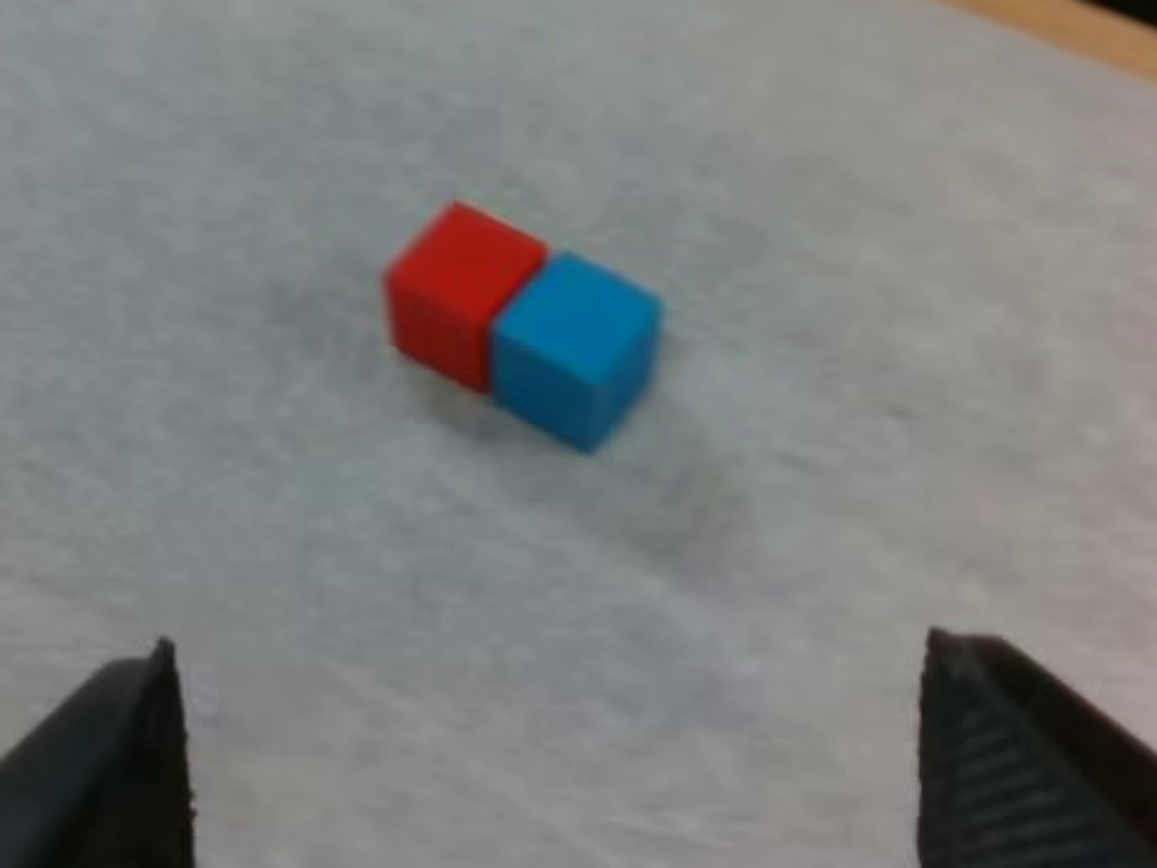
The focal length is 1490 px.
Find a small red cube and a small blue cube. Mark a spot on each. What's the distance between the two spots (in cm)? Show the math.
Small red cube: at (462, 270), depth: about 48.2 cm
Small blue cube: at (577, 342), depth: about 46.3 cm
Offset across the image: about 4.3 cm
Depth offset = 48.2 - 46.3 = 1.9 cm
Distance = sqrt(offset across the image^2 + depth offset^2) = sqrt(4.3^2 + 1.9^2) = 4.7 cm
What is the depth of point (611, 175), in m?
0.560
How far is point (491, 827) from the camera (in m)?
0.413
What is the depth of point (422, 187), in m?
0.557
